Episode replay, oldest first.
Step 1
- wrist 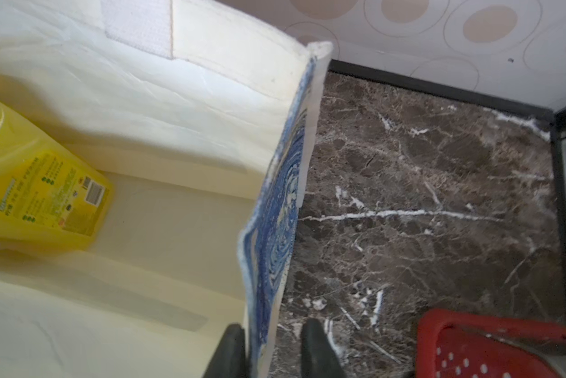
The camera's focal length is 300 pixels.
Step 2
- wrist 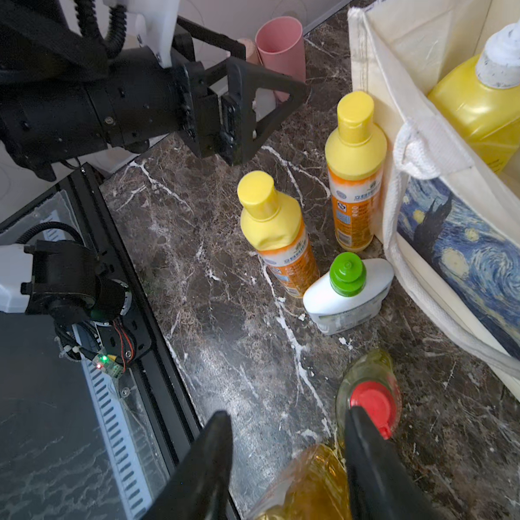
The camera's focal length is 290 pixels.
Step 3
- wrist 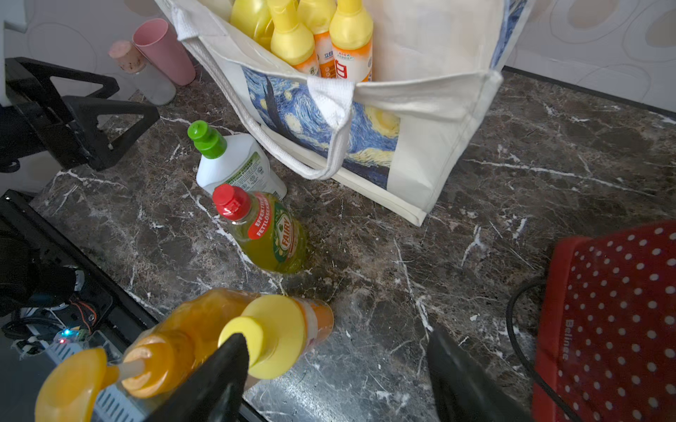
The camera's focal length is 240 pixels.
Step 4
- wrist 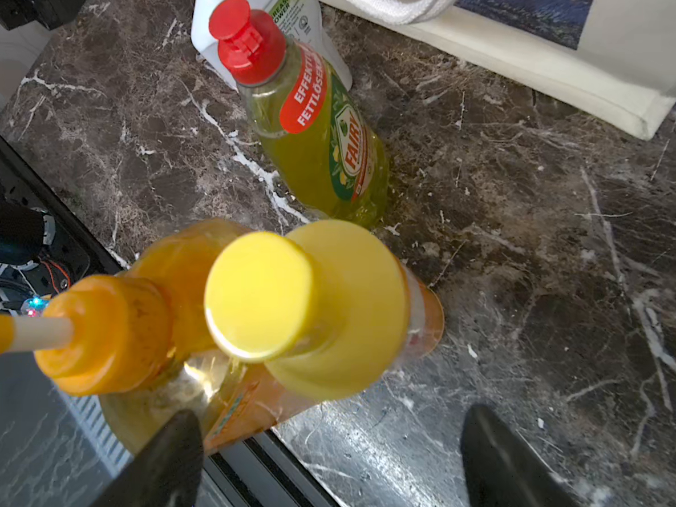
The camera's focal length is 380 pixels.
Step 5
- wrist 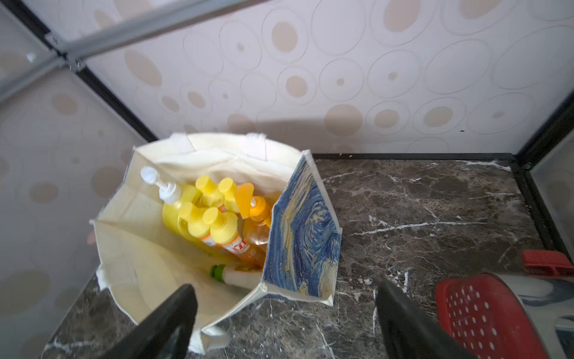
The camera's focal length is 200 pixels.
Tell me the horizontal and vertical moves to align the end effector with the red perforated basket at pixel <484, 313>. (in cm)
right 23.3 centimetres and down 15.1 centimetres
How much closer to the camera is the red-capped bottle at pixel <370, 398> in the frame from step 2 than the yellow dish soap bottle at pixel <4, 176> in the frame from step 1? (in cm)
5.2 centimetres
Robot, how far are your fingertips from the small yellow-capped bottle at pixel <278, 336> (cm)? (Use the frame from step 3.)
8.3 centimetres
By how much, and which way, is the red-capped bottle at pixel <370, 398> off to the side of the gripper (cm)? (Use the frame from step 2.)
right 5.2 centimetres
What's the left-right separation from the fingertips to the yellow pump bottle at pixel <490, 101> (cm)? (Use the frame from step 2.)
right 15.3 centimetres
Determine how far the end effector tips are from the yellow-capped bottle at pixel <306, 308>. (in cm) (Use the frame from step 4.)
3.3 centimetres
